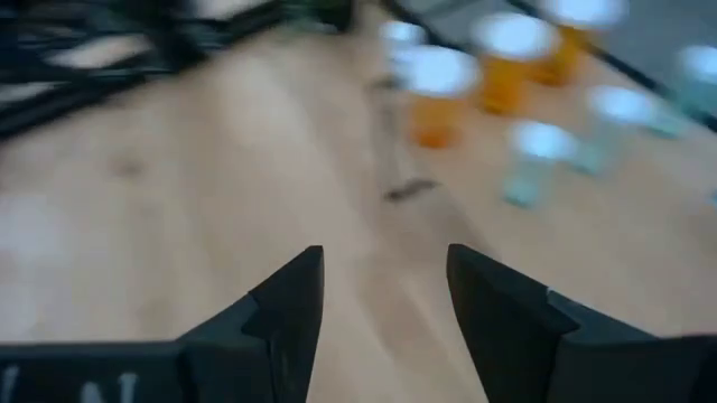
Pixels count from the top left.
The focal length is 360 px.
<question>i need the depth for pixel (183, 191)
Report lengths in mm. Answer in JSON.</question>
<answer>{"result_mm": 500}</answer>
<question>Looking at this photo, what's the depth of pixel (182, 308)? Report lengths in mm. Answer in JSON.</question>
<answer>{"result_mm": 413}</answer>
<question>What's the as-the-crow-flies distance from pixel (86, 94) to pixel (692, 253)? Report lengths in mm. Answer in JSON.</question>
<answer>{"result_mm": 817}</answer>
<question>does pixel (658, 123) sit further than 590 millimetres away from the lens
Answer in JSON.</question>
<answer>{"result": false}</answer>
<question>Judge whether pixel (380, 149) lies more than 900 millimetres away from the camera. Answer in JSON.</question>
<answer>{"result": false}</answer>
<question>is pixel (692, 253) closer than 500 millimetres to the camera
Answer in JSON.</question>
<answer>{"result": true}</answer>
